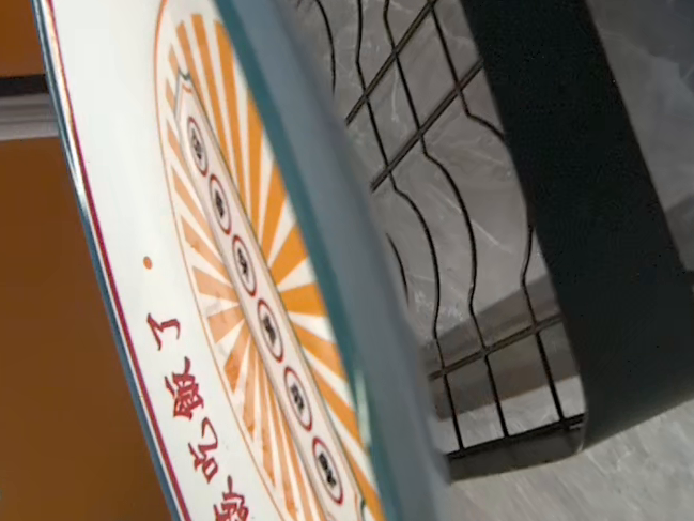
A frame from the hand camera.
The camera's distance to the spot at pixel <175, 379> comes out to twenty-four centimetres.
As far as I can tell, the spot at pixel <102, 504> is eighty-seven centimetres from the camera.
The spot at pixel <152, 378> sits twenty-five centimetres from the camera.
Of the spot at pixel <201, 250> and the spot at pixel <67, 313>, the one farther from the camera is the spot at pixel <67, 313>.
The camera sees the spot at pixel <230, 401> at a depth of twenty-one centimetres.
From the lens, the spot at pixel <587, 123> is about nineteen centimetres away.
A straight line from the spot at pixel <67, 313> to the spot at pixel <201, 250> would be seventy-six centimetres long.
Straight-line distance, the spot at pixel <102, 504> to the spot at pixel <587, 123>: eighty centimetres.
